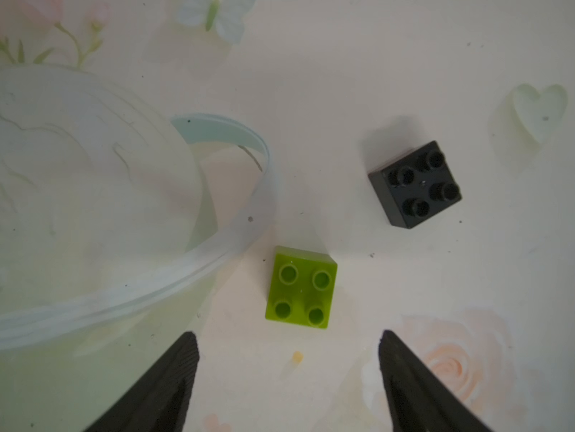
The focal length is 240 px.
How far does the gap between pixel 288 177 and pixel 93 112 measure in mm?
115

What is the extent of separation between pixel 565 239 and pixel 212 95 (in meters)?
0.233

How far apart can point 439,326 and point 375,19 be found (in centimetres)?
17.8

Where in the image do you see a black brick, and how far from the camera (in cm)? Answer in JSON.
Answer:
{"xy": [415, 184], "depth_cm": 12.5}

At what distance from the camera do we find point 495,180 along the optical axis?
0.147m

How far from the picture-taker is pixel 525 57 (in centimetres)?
14.5

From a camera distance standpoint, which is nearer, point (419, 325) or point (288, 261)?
point (288, 261)

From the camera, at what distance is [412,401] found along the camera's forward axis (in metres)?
0.081

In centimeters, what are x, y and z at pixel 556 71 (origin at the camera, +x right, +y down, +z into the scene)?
(16.7, -8.4, 14.6)

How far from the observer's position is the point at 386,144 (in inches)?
5.64

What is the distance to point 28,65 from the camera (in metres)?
0.134

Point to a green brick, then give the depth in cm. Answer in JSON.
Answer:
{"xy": [301, 287], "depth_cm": 12.5}

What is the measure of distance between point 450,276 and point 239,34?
0.608ft

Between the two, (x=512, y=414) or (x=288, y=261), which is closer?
(x=288, y=261)

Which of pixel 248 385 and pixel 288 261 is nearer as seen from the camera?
pixel 288 261

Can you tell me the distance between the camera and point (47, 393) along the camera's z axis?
0.467 feet

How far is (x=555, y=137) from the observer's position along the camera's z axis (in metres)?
0.147

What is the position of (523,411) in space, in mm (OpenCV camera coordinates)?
(149, 115, 154)

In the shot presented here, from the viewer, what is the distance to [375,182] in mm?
139
